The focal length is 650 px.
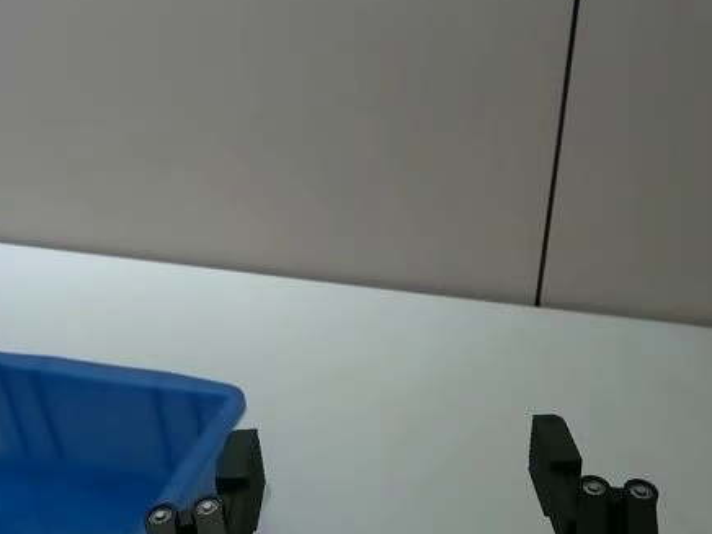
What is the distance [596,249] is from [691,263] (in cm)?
7.4

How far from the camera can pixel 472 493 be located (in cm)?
36.8

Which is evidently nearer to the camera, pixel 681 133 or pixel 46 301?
pixel 681 133

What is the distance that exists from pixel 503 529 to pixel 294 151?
348 mm

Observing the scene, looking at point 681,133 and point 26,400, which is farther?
point 681,133

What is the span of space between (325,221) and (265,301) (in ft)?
0.292

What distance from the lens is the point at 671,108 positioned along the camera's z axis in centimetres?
46.0

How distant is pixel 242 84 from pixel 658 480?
0.427 meters

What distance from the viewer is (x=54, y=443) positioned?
1.263ft

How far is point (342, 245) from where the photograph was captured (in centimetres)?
58.5

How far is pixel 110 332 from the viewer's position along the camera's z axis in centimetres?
52.7

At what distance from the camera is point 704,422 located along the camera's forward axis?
41.8cm

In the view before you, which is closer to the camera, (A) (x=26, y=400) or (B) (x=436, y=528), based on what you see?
(B) (x=436, y=528)

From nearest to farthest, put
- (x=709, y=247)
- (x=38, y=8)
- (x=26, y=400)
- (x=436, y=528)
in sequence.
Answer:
(x=436, y=528) < (x=26, y=400) < (x=709, y=247) < (x=38, y=8)

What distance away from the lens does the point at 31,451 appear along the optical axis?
1.286 ft

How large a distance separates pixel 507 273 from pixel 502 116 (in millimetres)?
136

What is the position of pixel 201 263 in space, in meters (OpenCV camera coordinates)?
(-0.150, -0.003, 0.634)

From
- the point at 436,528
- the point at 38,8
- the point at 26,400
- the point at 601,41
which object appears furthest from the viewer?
the point at 38,8

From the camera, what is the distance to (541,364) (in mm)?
480

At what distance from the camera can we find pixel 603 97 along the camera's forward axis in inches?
18.55

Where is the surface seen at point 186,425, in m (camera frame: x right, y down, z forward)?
(-0.093, 0.087, 0.355)

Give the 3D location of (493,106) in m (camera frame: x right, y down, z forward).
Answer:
(0.107, -0.124, 0.497)

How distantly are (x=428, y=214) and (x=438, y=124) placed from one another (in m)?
0.078
